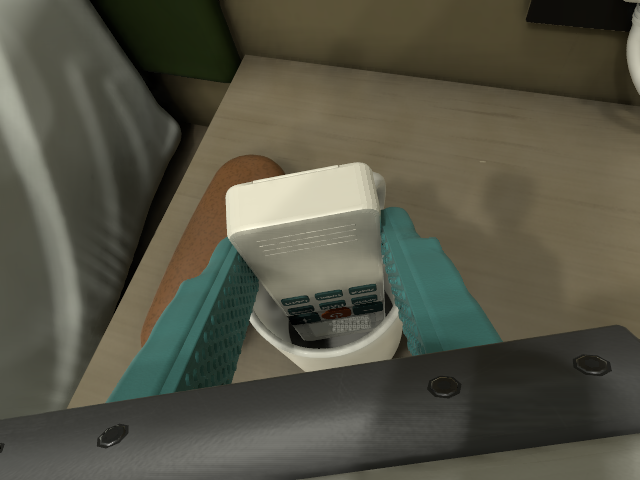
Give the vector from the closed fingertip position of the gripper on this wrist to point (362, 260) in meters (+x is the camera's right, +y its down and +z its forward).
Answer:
(0.018, 0.004, -0.004)

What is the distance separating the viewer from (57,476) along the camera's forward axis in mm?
64

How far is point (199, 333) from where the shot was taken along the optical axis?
116 mm

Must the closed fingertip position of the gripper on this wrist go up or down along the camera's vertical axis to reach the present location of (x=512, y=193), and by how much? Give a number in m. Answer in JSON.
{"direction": "up", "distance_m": 0.036}

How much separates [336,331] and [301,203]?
139mm

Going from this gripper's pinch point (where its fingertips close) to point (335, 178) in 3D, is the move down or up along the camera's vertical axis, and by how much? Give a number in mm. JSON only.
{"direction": "up", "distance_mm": 24}

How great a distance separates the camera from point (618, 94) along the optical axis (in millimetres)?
333

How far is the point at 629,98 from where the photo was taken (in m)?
0.333

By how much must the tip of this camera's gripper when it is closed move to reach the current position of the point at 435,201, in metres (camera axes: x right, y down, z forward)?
(0.083, -0.031, 0.139)

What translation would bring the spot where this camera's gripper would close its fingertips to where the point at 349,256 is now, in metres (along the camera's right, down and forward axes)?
(0.013, 0.003, -0.009)

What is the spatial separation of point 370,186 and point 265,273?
0.058 meters

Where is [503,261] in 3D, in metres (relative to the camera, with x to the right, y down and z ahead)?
(0.120, 0.014, 0.299)

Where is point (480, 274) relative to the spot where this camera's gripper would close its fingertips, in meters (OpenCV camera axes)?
(0.106, 0.019, 0.112)

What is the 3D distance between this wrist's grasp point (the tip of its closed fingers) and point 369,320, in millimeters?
89

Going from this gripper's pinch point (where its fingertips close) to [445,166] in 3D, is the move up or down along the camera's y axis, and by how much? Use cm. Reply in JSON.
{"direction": "up", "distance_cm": 5.8}

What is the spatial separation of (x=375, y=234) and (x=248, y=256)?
0.152 ft

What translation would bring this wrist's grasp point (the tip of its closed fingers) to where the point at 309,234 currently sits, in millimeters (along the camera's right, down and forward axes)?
(-2, -6, -30)

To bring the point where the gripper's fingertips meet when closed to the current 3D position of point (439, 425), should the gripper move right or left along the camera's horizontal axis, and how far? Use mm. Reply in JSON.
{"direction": "right", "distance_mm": 17}

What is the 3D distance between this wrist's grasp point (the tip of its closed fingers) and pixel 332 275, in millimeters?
15

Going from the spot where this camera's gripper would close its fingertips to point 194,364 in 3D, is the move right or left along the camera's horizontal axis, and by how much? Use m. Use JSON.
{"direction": "left", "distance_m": 0.028}
